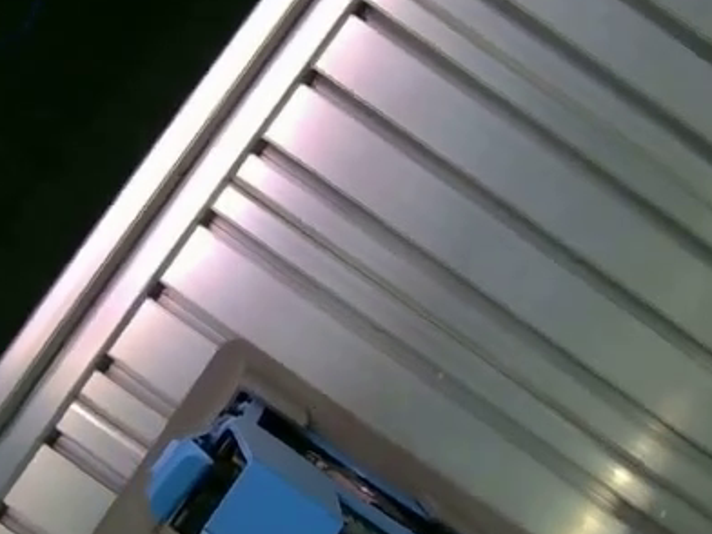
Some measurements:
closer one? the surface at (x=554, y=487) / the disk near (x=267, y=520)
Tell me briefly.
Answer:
The disk near (x=267, y=520), it seems.
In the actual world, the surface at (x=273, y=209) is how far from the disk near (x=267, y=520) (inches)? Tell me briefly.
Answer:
That's roughly 7.4 inches.
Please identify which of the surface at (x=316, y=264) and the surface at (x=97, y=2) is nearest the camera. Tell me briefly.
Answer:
I'd say the surface at (x=316, y=264).
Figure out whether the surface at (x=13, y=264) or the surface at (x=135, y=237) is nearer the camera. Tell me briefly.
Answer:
Pretty sure it's the surface at (x=135, y=237).
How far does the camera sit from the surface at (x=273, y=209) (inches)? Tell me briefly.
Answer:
Approximately 12.9 inches.
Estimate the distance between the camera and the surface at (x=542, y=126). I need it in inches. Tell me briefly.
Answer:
Close to 13.2 inches.
